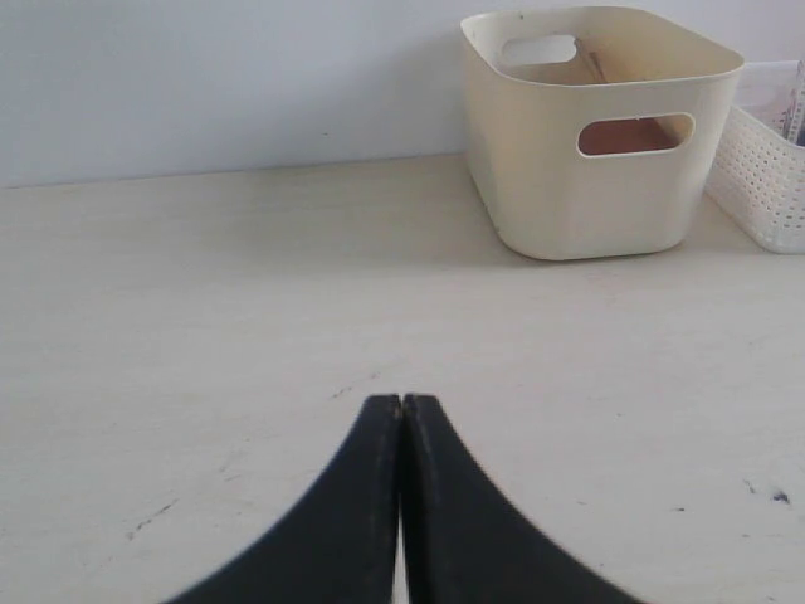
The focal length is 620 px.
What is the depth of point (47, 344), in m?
0.434
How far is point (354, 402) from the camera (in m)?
0.372
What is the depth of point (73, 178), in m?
0.657
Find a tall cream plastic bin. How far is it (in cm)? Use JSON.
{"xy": [591, 190], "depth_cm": 44.9}
